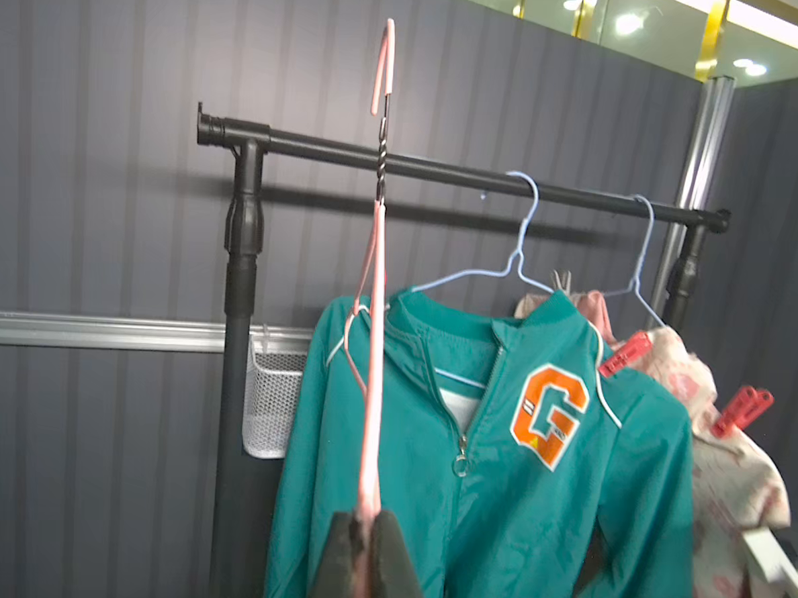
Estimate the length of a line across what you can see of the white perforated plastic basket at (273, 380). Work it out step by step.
Physical size ~ 14.0 cm
Edge pixels: (255, 457), (279, 346)
Size in the image = sqrt((279 - 255)**2 + (457 - 346)**2) = 114 px
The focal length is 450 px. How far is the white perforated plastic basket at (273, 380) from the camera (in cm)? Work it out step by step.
Distance from the camera = focal length * physical size / size in the image = 450 * 14.0 / 114 = 55.3 cm
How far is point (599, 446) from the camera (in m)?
0.471
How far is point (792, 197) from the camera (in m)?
0.704
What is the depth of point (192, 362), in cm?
62.6
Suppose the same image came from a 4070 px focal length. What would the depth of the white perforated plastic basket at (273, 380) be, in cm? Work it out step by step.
Distance from the camera = focal length * physical size / size in the image = 4070 * 14.0 / 114 = 499.8 cm
